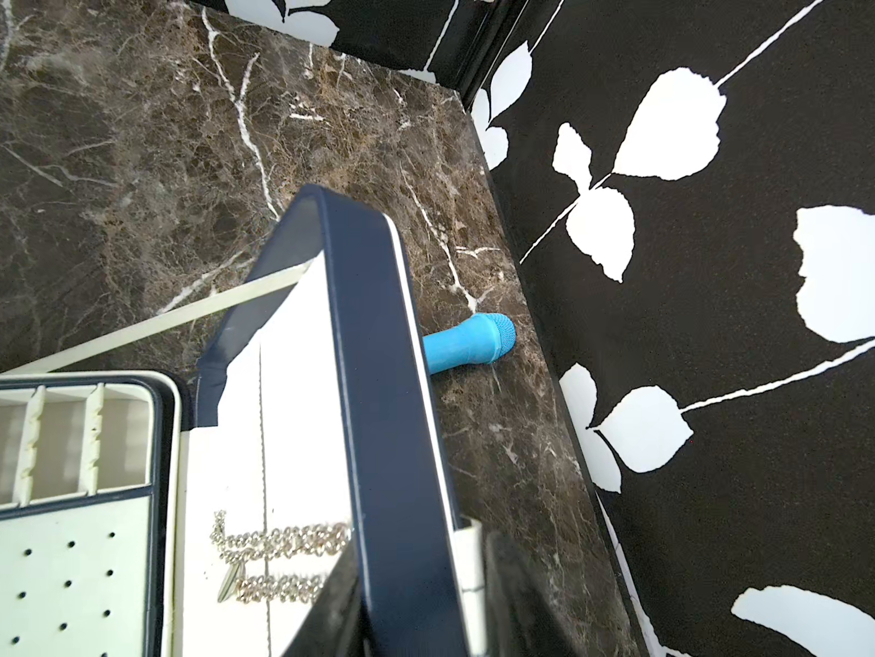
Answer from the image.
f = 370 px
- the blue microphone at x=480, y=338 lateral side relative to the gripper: right
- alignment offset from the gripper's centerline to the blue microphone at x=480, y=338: right 0.05m and down 0.07m
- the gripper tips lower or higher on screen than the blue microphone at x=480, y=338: lower
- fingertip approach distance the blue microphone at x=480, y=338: 0.25m
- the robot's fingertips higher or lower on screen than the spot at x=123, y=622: higher
